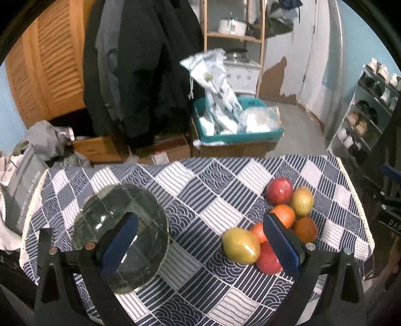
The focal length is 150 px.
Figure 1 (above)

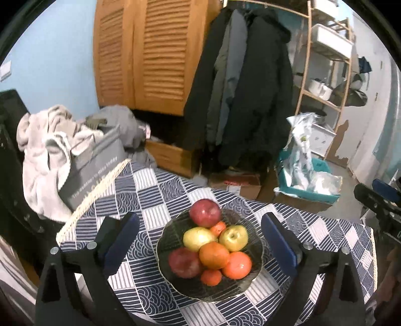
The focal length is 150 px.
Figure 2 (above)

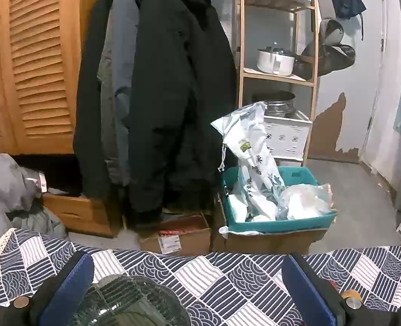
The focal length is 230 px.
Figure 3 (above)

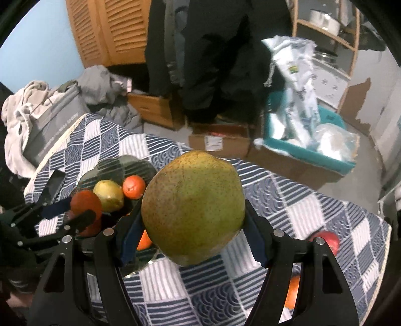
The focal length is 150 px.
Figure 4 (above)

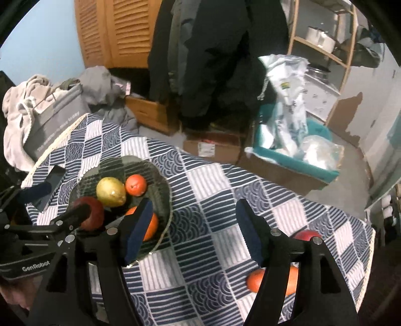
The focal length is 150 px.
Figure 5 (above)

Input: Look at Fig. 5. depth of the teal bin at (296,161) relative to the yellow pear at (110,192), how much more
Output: 14.0 cm
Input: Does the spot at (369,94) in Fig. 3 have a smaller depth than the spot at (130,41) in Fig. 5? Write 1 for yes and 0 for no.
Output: 0
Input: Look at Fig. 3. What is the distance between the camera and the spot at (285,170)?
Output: 84.9 cm
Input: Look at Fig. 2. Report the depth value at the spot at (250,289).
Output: 25.8 cm
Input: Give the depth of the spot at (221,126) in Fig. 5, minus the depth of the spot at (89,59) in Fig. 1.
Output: 47.3 cm
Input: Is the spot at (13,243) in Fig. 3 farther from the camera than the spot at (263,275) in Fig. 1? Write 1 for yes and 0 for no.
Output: 1
